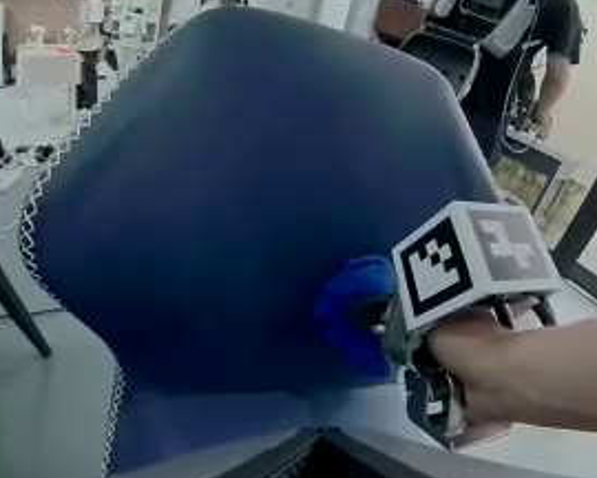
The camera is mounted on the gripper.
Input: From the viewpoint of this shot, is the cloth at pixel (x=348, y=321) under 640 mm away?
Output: yes
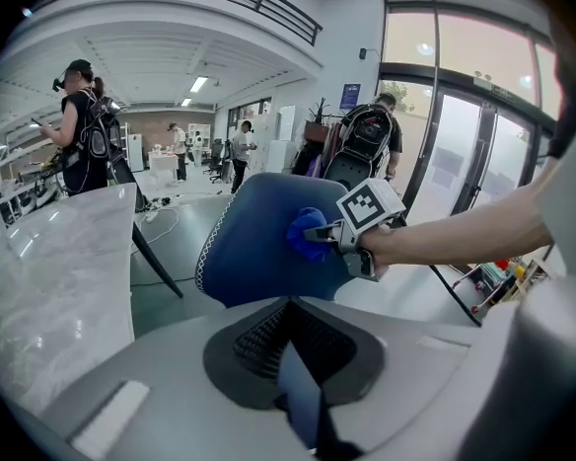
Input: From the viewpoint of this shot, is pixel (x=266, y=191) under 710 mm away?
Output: yes
